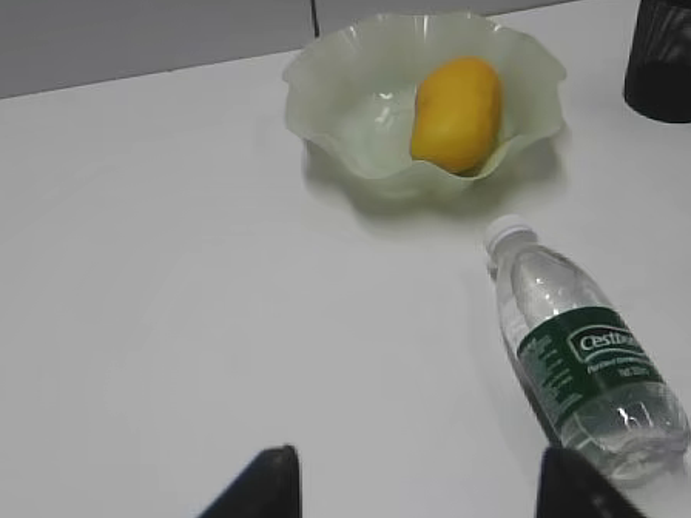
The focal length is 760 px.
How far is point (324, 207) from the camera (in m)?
0.541
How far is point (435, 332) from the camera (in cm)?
45.6
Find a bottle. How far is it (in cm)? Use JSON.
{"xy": [606, 403], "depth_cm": 35.9}
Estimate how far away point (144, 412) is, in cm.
42.5
